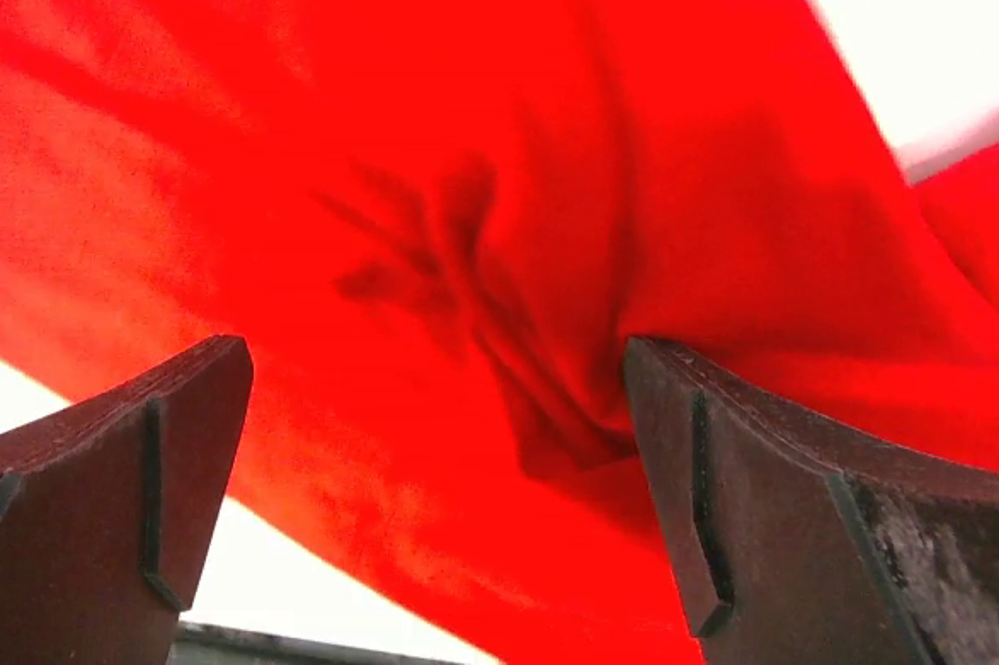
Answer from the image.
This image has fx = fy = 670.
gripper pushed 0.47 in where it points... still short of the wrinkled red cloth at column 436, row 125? Yep.
